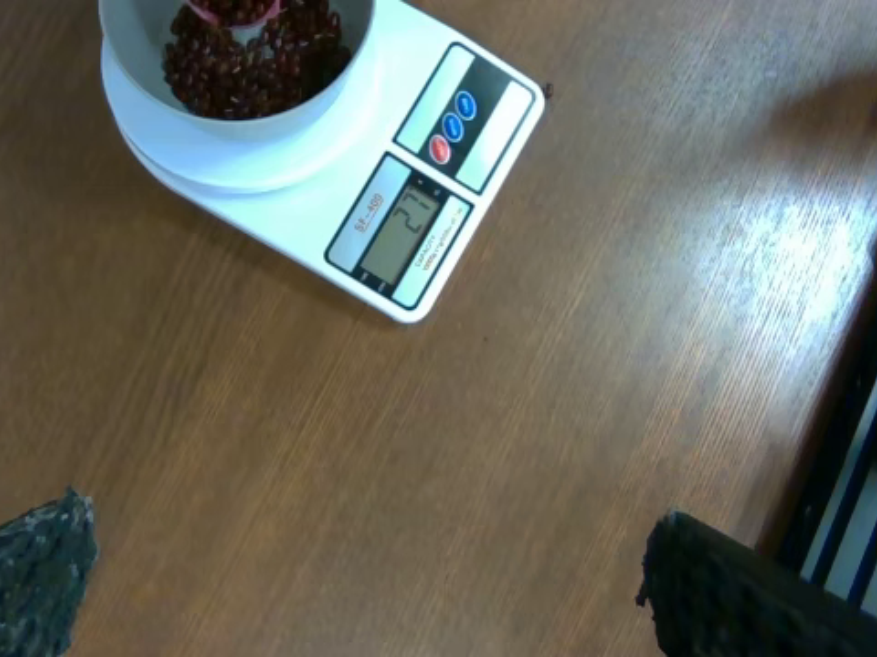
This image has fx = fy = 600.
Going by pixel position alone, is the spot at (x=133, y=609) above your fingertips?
No.
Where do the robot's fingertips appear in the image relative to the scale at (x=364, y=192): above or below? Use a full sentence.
The robot's fingertips appear below the scale at (x=364, y=192) in the image.
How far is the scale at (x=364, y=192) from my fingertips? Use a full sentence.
Distance from the claw tips to the scale is estimated at 242mm.
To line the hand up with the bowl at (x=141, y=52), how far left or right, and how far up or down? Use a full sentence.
The horizontal and vertical correction to target the bowl is 111mm to the left and 68mm up.
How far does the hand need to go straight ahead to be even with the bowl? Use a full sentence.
Ignoring sideways offset, the bowl is ahead of the fingertips along the tool axis by 235mm.
